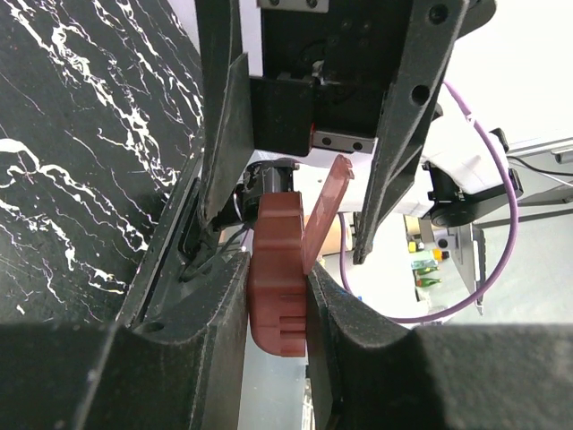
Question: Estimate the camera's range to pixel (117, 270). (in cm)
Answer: About 37.3 cm.

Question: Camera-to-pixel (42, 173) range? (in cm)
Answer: About 31.5 cm.

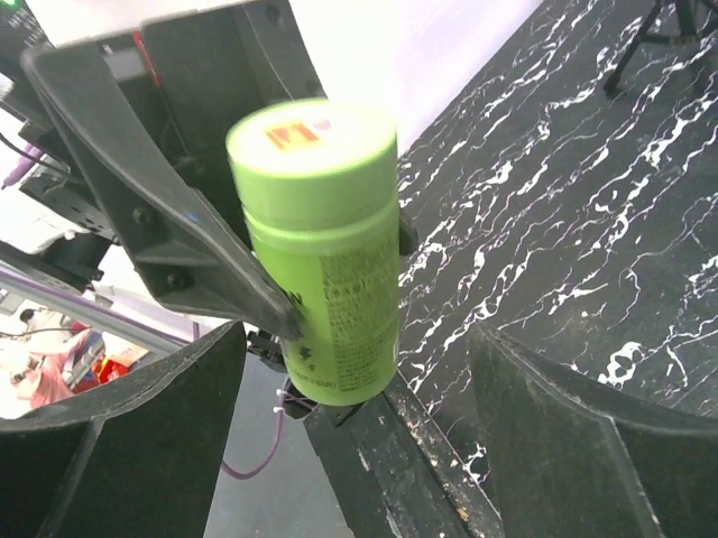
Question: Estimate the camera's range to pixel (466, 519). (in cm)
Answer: About 42.9 cm.

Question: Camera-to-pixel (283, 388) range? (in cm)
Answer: About 66.8 cm.

